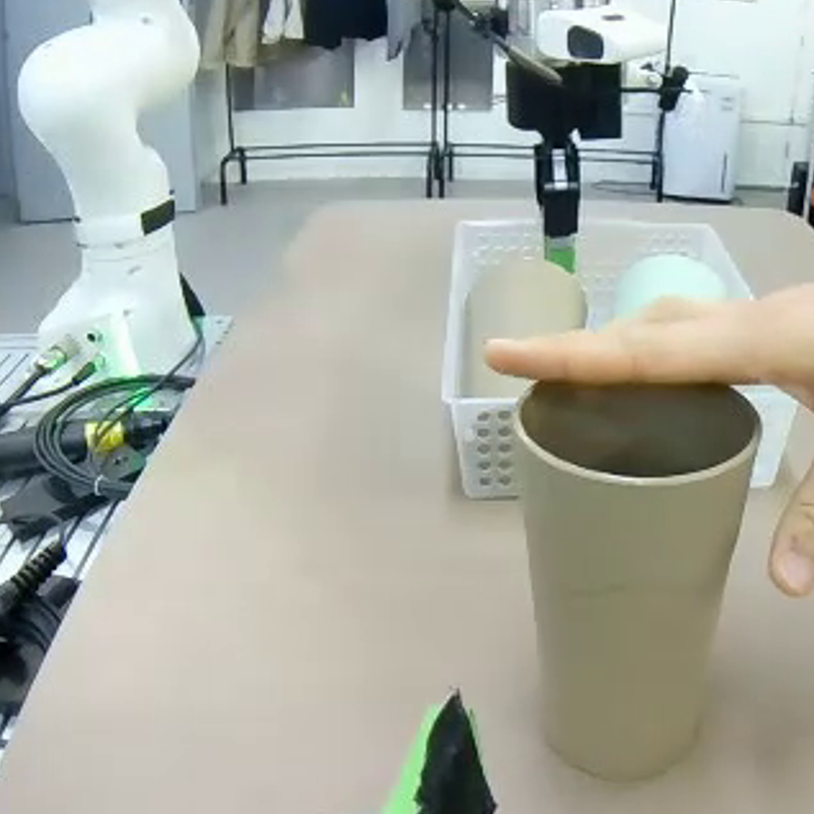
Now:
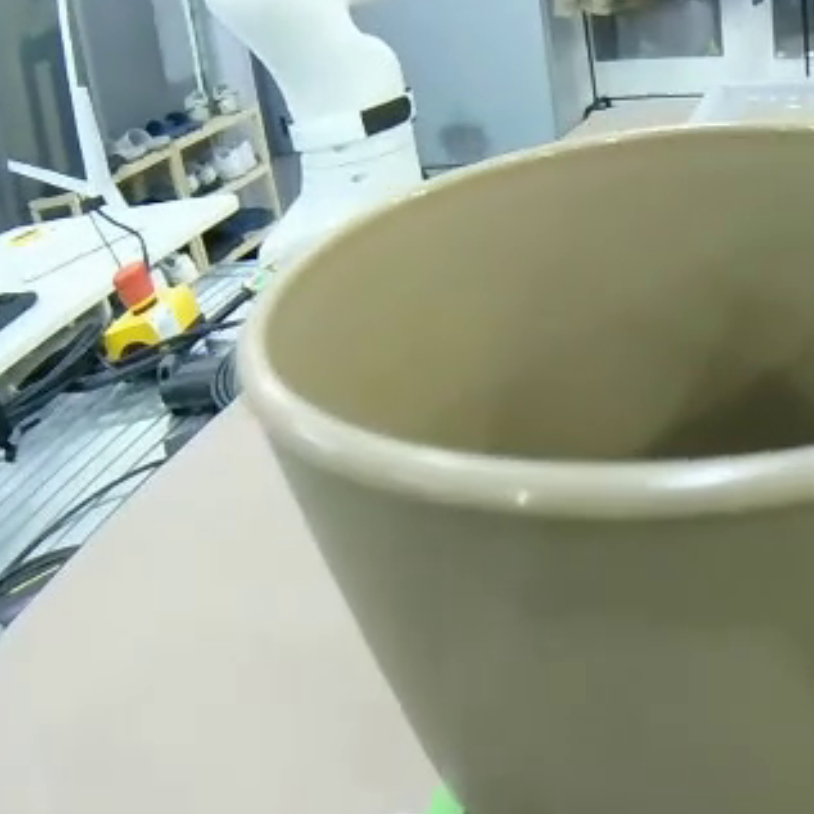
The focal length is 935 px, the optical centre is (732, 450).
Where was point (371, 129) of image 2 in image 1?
[147, 229]
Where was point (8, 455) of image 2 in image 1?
out of view
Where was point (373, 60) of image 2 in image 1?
[152, 169]
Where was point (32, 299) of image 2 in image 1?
out of view
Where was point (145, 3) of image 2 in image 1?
out of view
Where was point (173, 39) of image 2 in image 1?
out of view
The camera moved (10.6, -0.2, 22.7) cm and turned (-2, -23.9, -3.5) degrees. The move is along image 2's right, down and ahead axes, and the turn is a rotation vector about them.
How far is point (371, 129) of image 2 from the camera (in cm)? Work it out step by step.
Match in image 1: (147, 229)
Lens distortion: too large to triangulate
Estimated depth ≈ 73.6 cm
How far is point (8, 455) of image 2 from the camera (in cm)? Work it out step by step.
Match in image 1: out of view, so can't triangulate
Estimated depth ≈ 52.9 cm
